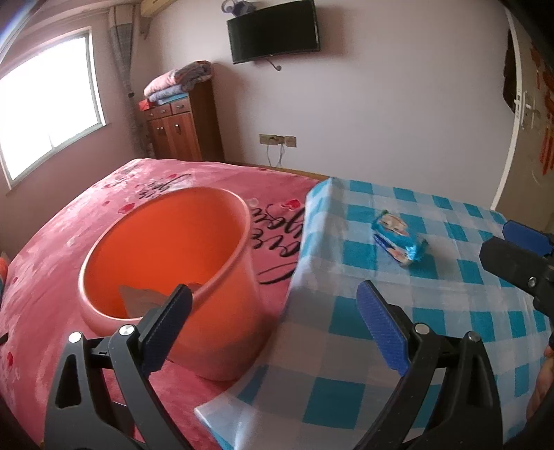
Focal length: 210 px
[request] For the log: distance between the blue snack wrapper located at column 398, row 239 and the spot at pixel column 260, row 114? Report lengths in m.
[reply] Around 1.649 m.
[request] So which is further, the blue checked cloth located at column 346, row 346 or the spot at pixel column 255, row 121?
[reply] The spot at pixel column 255, row 121.
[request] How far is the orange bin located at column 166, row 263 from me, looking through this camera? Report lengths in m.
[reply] Around 0.298 m.
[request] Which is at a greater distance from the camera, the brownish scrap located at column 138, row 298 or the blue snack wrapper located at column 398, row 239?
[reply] The blue snack wrapper.
